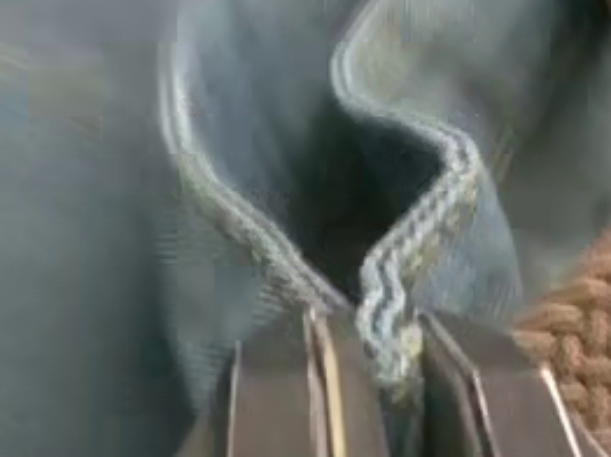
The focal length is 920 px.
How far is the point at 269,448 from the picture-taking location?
65mm

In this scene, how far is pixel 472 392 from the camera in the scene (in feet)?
0.24

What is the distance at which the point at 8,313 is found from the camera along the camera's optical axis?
16.8cm

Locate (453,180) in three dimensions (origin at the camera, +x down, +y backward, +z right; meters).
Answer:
(-0.006, -0.118, 0.019)

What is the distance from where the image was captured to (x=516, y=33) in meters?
0.19

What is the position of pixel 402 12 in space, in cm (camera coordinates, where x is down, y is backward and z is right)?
(-4.0, -17.6, 1.8)

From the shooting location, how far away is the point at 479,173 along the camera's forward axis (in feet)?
0.40

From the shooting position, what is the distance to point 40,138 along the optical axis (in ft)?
0.62

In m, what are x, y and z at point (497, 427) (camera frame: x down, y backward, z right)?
(0.015, -0.068, 0.015)

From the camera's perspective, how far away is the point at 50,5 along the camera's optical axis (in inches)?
7.11

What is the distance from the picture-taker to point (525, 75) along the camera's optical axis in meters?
0.18

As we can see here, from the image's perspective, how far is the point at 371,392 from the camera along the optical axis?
0.07 meters
